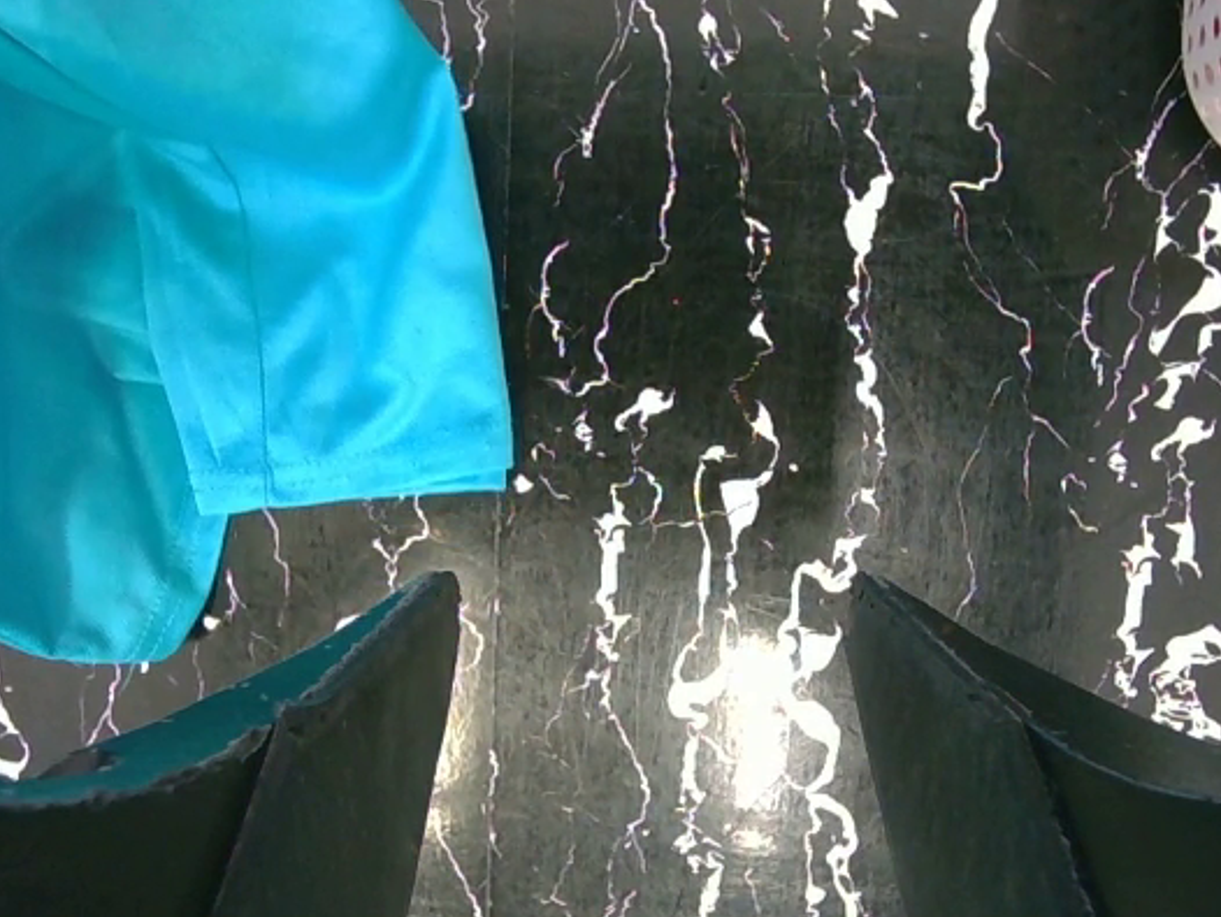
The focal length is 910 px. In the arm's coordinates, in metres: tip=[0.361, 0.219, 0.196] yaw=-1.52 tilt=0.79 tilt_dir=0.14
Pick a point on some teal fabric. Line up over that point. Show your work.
Teal fabric: pixel (203, 293)
Where the gripper would land: (702, 491)
Offset right in the image: about -0.169 m
Offset up in the image: about 0.071 m
Image right, in the arm's axes = (cos(yaw), sin(yaw)) = (cos(-1.52), sin(-1.52)) = (0.051, -0.999)
Image up, in the arm's axes = (-sin(yaw), cos(yaw)) = (0.999, 0.051)
Move = offset right * image right + offset up * image up = -0.169 * (0.051, -0.999) + 0.071 * (0.999, 0.051) = (0.062, 0.172) m
Goal = tip + move = (0.361, 0.219) + (0.062, 0.172) = (0.423, 0.391) m
Distance to move = sqrt(0.062^2 + 0.172^2) = 0.183 m
Lined up to begin with (within 0.02 m)? 0.183 >= 0.02, so no
